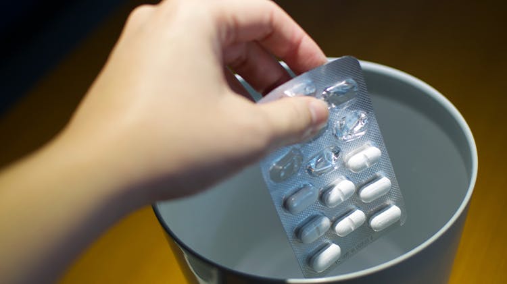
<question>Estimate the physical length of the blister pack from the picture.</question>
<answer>~102 millimetres.</answer>
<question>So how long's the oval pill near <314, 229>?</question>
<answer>~17 millimetres.</answer>
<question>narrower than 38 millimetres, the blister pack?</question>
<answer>No.</answer>
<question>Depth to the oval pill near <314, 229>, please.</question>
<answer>~427 millimetres.</answer>
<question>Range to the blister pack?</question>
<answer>~437 millimetres.</answer>
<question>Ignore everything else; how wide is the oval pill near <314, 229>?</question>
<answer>~9 millimetres.</answer>
